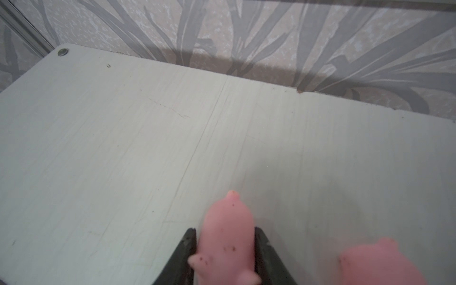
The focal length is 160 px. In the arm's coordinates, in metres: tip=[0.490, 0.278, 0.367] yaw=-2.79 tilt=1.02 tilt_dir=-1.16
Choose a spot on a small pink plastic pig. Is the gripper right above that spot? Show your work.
Small pink plastic pig: pixel (222, 262)
Spot straight below the gripper: (221, 236)
Offset right in the picture ≈ 0.003 m
Offset up in the picture ≈ -0.012 m
Picture right, in the arm's axes = (cos(yaw), sin(yaw)) = (cos(-2.79), sin(-2.79)) = (-0.939, -0.344)
Picture up, in the arm's axes = (-sin(yaw), cos(yaw)) = (0.344, -0.939)
Move = offset right × picture right + offset up × picture up = 0.003 × (-0.939, -0.344) + (-0.012) × (0.344, -0.939) = (-0.007, 0.010) m
Goal = tip + move = (0.490, 0.278) + (-0.007, 0.010) = (0.483, 0.288) m
Length of the move = √((-0.007)² + 0.010²) = 0.012 m
Lined up (within 0.02 m)? 0.012 < 0.02, so yes
